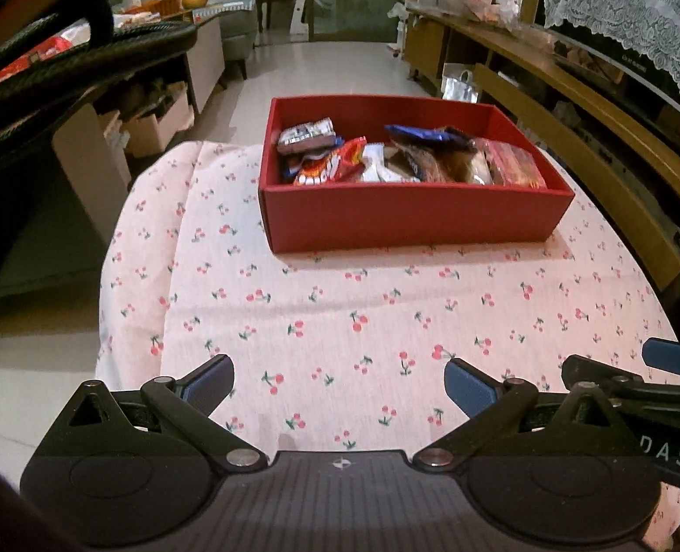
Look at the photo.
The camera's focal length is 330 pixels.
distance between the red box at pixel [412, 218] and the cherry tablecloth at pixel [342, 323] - 101 millimeters.
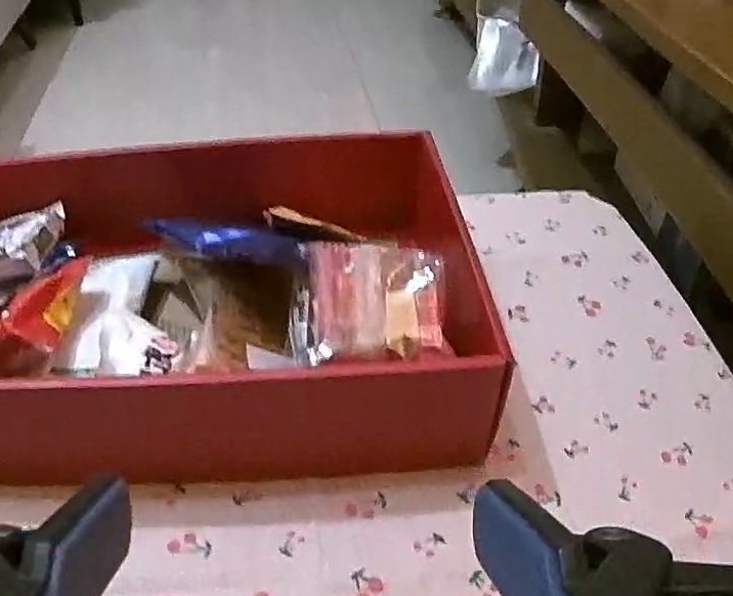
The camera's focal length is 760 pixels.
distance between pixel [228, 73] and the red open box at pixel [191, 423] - 1196 millimeters.
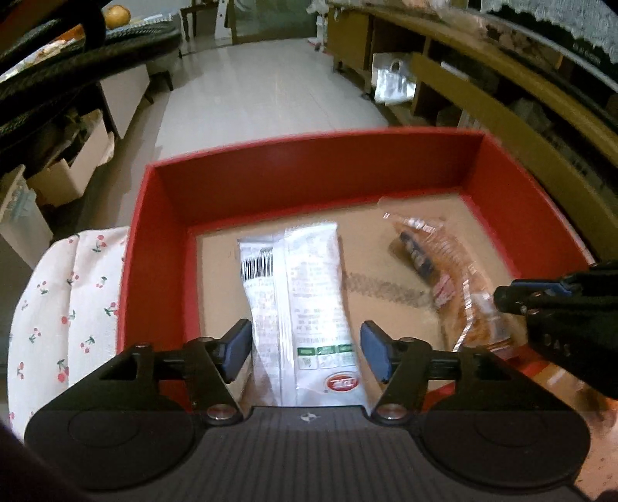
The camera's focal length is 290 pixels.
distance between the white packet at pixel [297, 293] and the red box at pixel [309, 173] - 97 millimeters.
